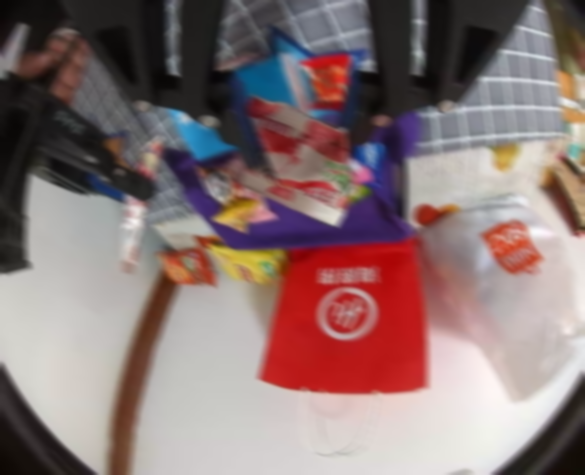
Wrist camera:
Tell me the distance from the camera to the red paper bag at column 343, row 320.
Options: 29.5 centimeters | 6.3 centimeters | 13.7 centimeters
29.5 centimeters
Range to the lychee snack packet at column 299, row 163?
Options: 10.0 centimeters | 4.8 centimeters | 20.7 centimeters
10.0 centimeters
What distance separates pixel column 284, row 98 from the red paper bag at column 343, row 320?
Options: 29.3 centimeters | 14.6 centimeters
29.3 centimeters
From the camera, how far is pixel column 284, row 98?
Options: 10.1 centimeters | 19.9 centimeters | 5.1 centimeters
19.9 centimeters
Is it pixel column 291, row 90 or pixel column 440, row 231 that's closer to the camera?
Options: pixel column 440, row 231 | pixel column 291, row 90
pixel column 291, row 90
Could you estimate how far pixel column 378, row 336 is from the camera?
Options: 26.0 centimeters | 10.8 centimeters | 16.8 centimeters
26.0 centimeters
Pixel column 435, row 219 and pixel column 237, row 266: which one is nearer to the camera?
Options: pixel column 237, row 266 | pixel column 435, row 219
pixel column 435, row 219
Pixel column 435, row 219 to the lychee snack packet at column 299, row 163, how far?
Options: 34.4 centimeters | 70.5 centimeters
34.4 centimeters
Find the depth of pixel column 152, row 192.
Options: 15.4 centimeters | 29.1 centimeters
15.4 centimeters
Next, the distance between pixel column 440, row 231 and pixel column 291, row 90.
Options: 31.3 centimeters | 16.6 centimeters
31.3 centimeters
